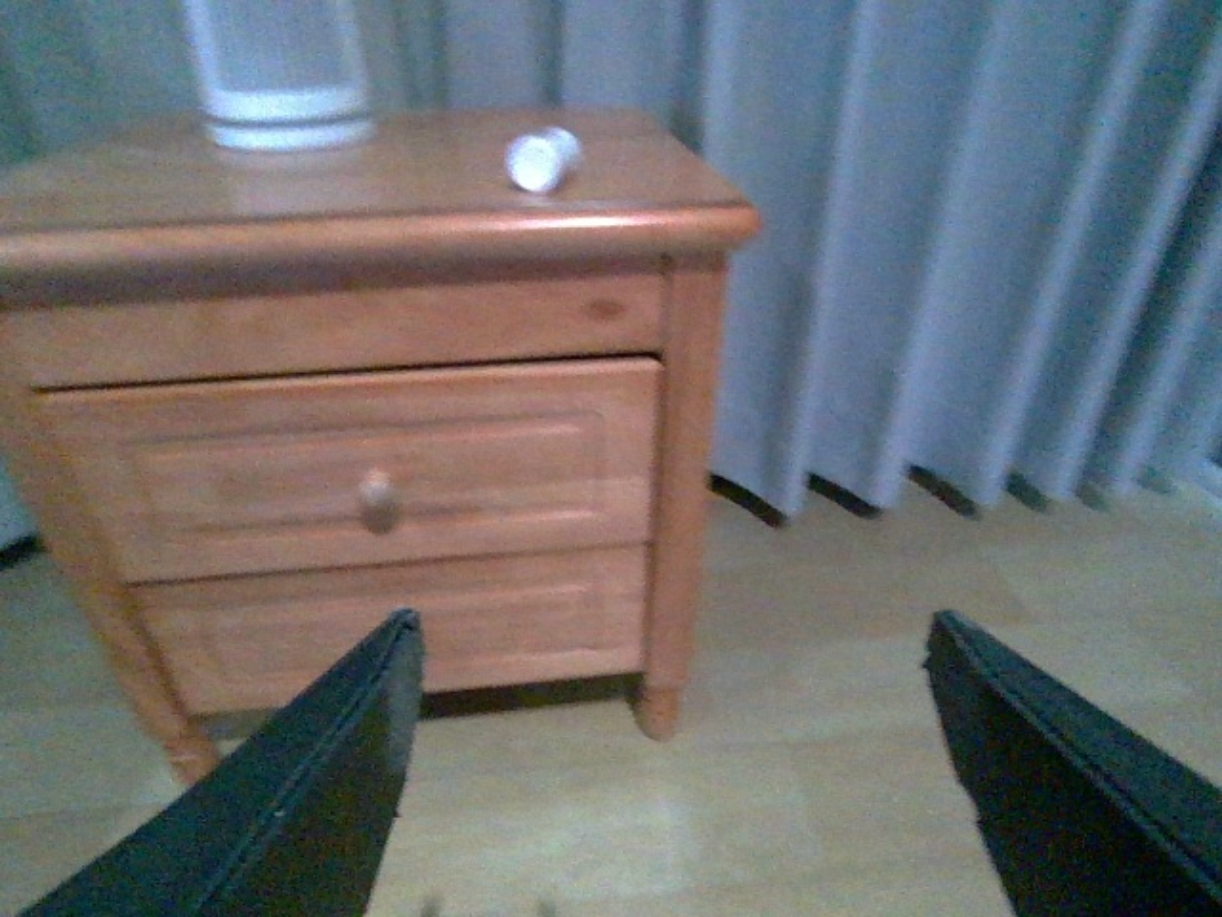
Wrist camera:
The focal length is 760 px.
I'd like to know the width of the medicine bottle. Reply in plain English. -> Roughly 3.3cm.
Of the medicine bottle and the white ribbed canister, which is a longer way from the camera? Reply in plain English. -> The white ribbed canister, it's more distant.
